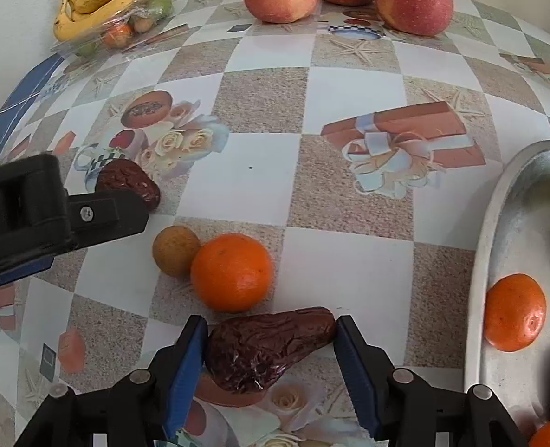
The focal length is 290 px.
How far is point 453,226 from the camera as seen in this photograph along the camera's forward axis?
13.0cm

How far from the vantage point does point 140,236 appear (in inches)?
6.25

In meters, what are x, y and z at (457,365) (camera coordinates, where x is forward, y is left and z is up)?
(0.102, -0.088, -0.065)

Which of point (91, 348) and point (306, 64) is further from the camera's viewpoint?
point (306, 64)

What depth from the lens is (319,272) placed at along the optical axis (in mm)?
133

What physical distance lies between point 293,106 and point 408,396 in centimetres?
16.9

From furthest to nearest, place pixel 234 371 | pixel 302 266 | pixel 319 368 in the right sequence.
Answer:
pixel 302 266, pixel 319 368, pixel 234 371

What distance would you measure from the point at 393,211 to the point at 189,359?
0.385 ft

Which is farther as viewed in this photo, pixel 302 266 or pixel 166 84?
pixel 166 84

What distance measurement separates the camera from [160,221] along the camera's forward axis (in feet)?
0.528

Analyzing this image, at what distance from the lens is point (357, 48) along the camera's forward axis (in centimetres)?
19.0

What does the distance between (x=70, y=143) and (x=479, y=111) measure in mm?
342

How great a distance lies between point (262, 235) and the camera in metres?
0.146

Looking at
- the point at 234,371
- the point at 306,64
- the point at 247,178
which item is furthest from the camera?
the point at 306,64

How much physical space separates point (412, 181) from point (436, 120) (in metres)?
0.050

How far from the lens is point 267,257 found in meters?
0.122

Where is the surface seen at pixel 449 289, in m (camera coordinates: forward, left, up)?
(0.118, -0.086, -0.030)

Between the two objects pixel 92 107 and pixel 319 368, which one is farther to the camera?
pixel 92 107

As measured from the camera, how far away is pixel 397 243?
13.2cm

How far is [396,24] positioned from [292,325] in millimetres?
260

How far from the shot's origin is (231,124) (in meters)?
0.180

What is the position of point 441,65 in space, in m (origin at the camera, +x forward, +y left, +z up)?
(0.171, -0.130, 0.127)

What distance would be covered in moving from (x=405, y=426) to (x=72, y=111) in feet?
1.195
